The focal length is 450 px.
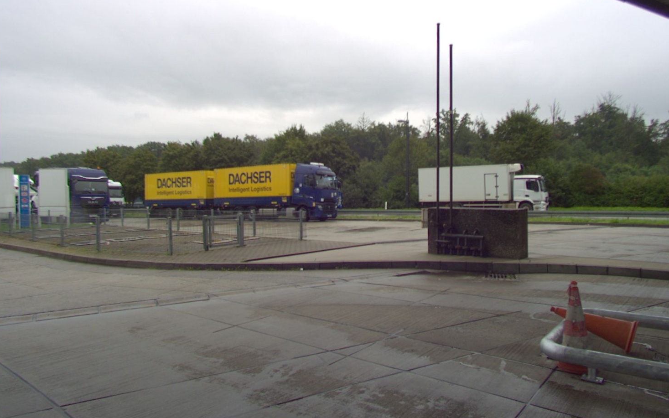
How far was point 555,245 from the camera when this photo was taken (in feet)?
46.8

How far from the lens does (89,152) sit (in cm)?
7595

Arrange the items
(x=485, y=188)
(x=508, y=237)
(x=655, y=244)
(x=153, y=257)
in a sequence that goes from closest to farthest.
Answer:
(x=508, y=237) → (x=153, y=257) → (x=655, y=244) → (x=485, y=188)

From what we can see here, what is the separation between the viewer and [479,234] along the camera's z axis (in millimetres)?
9988

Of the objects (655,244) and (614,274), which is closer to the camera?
(614,274)

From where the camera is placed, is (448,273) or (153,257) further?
(153,257)

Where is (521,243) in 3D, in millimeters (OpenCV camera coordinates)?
(3864, 696, 9426)

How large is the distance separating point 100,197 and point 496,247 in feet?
91.7

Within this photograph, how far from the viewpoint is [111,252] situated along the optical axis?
1206cm

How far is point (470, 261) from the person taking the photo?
30.9ft

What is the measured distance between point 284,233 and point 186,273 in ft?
15.1

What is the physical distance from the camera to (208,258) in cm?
1083

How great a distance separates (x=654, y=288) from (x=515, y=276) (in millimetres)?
2276

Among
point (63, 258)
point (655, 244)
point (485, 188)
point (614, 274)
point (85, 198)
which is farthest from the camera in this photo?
point (485, 188)

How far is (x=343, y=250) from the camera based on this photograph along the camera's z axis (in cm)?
1184

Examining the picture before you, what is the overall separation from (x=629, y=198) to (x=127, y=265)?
41287 mm

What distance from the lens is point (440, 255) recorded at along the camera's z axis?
10410 mm

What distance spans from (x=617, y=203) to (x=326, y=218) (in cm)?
2636

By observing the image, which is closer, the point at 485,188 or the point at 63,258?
the point at 63,258

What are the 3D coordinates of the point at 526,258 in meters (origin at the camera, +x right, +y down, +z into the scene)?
(4.14, 1.04, 9.83)

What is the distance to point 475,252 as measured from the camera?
9971 mm

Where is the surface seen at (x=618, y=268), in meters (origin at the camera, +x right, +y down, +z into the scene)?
(5.22, 1.06, 8.35)

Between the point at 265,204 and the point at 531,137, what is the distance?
26.0 m
